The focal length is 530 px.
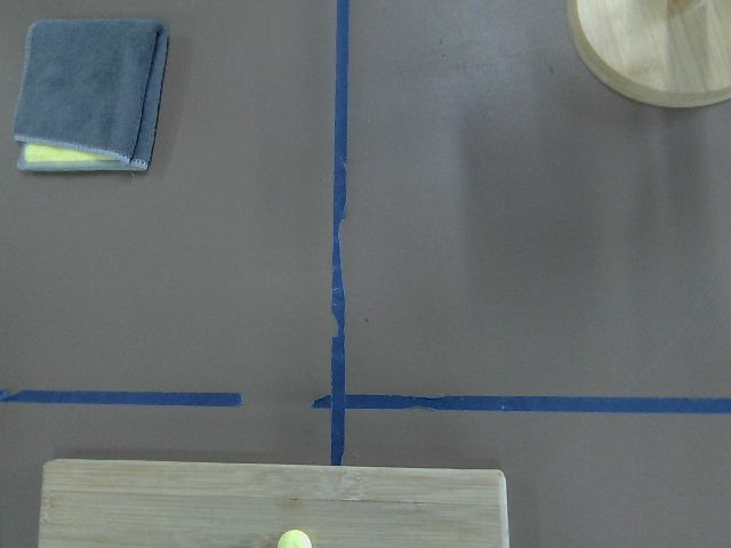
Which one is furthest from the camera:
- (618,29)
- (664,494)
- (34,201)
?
(34,201)

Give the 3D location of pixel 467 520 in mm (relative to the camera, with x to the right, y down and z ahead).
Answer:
(64, 158, 336)

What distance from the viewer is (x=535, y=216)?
1.213 ft

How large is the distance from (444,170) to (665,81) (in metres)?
0.158

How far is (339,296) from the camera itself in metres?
0.385

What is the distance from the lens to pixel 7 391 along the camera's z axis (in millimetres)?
419

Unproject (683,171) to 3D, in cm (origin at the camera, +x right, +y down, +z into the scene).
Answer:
(21.5, -6.8, 35.7)

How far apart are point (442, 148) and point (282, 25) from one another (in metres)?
0.167

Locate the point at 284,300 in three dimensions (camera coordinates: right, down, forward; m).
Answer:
(-0.061, 0.021, 0.391)

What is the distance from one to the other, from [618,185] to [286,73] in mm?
261

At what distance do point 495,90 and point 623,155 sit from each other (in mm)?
101

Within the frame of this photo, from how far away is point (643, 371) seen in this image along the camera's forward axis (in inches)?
13.59

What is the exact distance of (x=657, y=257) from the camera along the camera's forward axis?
13.90 inches

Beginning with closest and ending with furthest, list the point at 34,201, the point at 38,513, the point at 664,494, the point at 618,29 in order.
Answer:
the point at 664,494, the point at 618,29, the point at 38,513, the point at 34,201

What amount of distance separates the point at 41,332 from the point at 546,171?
16.04 inches

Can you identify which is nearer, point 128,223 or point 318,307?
point 318,307

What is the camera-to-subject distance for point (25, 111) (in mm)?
431

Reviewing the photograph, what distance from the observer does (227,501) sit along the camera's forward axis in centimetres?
36.3

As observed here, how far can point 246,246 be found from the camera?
40.2 centimetres

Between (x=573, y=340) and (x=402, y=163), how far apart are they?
17.3cm

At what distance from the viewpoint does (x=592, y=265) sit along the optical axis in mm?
359

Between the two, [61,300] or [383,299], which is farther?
[61,300]

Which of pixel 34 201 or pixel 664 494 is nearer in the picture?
pixel 664 494
